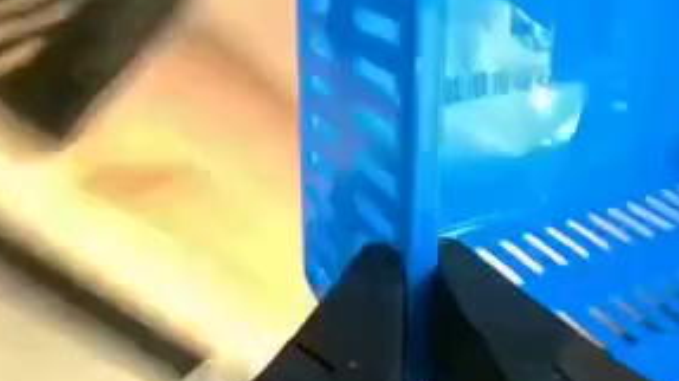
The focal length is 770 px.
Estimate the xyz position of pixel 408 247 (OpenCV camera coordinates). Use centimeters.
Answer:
(0.9, 0.7, 10.0)

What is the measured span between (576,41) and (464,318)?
131mm

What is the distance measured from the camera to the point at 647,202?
0.214m

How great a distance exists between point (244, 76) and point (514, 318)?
0.523ft

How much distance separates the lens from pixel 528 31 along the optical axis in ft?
0.599

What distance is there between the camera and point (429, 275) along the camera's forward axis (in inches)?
3.75

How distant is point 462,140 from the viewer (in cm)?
18.3

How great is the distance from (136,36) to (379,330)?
0.544 feet

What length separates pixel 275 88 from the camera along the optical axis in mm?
228

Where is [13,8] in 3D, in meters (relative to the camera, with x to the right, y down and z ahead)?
(-0.094, -0.052, 0.217)

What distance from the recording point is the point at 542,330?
0.256ft

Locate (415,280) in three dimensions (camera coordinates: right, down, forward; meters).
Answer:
(0.009, 0.011, 0.095)

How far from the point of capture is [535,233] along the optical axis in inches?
7.68

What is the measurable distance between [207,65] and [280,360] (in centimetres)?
16.6

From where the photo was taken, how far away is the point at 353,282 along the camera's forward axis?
91 millimetres

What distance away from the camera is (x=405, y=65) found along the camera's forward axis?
0.315 feet
